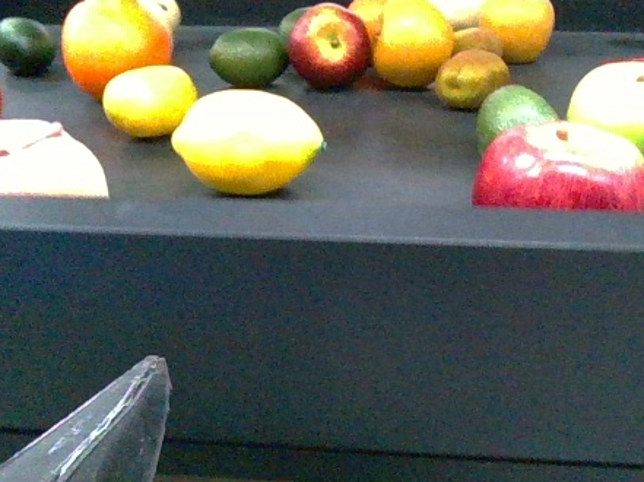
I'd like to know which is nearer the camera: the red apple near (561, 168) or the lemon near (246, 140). Pretty sure it's the red apple.
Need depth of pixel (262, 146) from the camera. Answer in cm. Its depth is about 34.8 centimetres.
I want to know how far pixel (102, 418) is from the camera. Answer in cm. Somewhere near 8.2 centimetres.
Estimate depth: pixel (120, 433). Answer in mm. Approximately 84 millimetres.
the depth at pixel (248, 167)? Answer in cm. About 35.1 centimetres from the camera.
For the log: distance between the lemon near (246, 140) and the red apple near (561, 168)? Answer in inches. It comes to 7.1 inches.
